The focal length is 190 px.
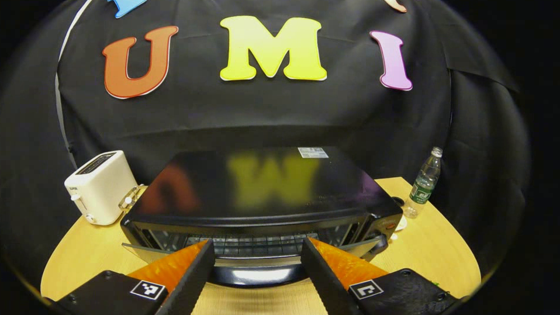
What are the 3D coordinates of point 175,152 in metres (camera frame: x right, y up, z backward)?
(-0.343, 0.024, -0.545)

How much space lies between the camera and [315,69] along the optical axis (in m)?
0.53

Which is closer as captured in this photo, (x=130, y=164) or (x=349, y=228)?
(x=349, y=228)

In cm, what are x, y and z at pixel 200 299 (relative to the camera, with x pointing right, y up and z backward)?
(-12.2, -26.4, -19.8)

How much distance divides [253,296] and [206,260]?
0.20 m

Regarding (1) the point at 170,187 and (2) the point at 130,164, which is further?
(2) the point at 130,164

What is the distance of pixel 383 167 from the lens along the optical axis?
0.70 meters

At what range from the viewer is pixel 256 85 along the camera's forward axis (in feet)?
1.72

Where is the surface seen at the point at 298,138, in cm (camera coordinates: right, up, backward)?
(6.2, 7.1, -60.0)

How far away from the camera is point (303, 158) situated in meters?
0.30

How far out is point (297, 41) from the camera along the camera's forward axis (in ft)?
1.62

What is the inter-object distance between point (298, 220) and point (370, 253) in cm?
12.2

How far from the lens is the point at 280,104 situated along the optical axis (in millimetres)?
556

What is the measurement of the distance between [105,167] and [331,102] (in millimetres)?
696

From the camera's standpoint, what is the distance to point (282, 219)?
0.540 feet

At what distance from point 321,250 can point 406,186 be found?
22.72 inches

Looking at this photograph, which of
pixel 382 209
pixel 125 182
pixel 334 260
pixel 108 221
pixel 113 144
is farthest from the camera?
pixel 113 144

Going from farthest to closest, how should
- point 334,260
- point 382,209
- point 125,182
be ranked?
point 125,182
point 382,209
point 334,260

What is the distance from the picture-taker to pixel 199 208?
172 mm

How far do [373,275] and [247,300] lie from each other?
0.25 meters

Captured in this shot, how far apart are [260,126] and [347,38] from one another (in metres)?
0.48

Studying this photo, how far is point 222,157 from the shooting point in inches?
11.79

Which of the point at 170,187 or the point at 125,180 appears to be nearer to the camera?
the point at 170,187
